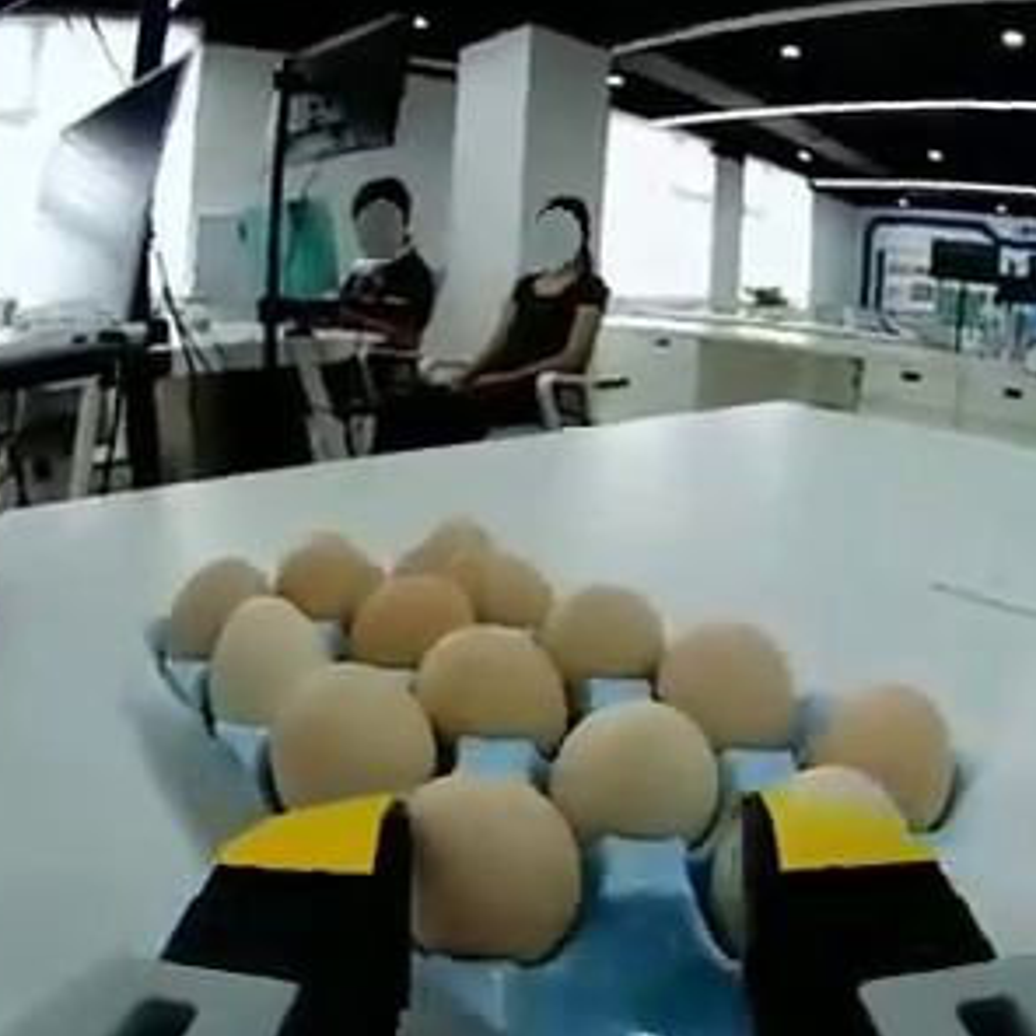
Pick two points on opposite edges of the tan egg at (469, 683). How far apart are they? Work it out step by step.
Real span ≈ 3.9 cm
Opposite edges: (417, 677), (563, 694)
Apparent span = √((563 - 417)² + (694 - 677)²) = 147 px
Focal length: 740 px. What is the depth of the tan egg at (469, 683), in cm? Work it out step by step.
Distance from the camera = focal length · real span / apparent span = 740 · 3.9 / 147 = 19.6 cm
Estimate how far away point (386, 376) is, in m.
2.58
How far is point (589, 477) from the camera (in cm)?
60.6
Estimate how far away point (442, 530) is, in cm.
29.7
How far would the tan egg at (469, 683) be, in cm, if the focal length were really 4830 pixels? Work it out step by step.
Distance from the camera = focal length · real span / apparent span = 4830 · 3.9 / 147 = 128.1 cm
